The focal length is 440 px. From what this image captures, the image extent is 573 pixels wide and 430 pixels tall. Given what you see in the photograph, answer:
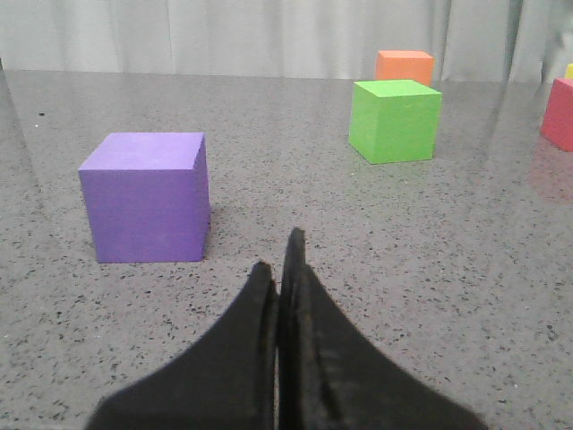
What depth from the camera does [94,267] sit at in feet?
0.830

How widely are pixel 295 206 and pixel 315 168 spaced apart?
0.241ft

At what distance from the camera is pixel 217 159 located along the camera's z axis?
404mm

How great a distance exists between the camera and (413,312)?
0.223 meters

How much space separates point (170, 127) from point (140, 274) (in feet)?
0.887

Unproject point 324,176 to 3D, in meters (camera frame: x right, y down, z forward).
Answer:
(0.032, -0.016, 0.373)

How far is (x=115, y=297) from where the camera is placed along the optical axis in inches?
9.04

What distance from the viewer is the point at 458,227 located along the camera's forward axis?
0.980 ft

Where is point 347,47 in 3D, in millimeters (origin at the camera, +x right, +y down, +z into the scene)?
(98, -239, 711)

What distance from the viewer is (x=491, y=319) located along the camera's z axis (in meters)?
0.220

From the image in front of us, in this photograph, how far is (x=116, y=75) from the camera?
28.22 inches

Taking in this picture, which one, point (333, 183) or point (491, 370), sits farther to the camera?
point (333, 183)

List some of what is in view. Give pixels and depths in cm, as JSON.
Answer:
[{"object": "purple cube", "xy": [148, 194], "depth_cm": 23.8}]

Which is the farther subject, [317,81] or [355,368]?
[317,81]

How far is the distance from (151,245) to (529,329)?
0.661ft

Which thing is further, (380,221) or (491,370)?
(380,221)

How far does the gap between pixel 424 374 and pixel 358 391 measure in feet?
0.465

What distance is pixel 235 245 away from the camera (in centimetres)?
27.5
